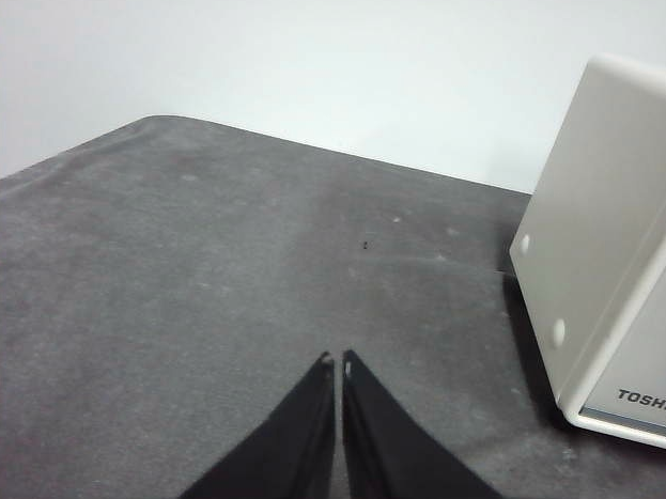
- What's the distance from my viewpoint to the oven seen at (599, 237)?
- 27.7cm
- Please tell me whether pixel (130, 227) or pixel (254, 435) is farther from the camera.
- Pixel (130, 227)
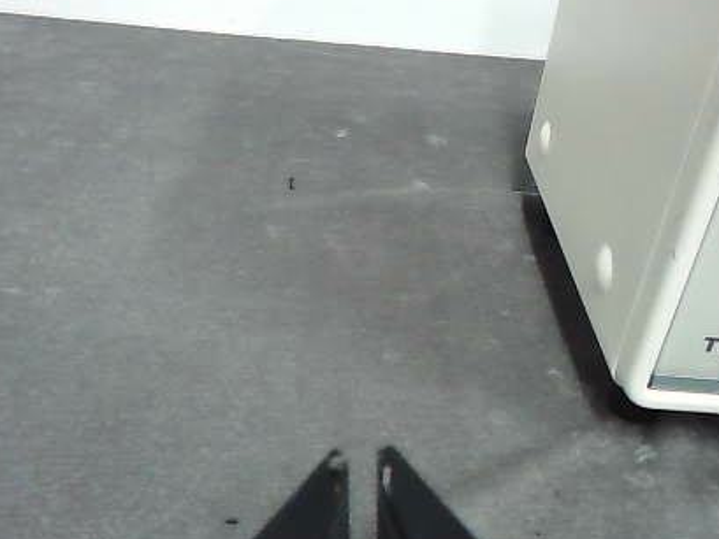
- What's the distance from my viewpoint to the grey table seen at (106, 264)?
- 37.7cm
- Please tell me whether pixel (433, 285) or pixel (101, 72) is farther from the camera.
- Pixel (101, 72)
